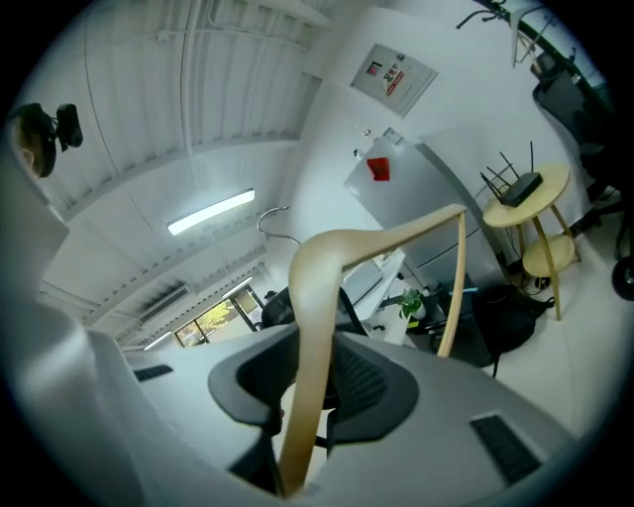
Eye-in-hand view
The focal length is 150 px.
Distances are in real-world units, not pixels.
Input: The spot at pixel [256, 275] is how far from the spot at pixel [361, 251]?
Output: 523.9 cm.
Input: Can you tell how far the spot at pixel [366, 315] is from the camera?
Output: 78.3 cm.
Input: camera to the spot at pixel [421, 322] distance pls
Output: 74.7 cm.
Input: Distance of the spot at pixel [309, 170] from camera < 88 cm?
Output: No.
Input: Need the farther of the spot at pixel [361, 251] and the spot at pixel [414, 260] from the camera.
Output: The spot at pixel [414, 260].
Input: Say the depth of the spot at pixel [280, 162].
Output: 226.1 cm.
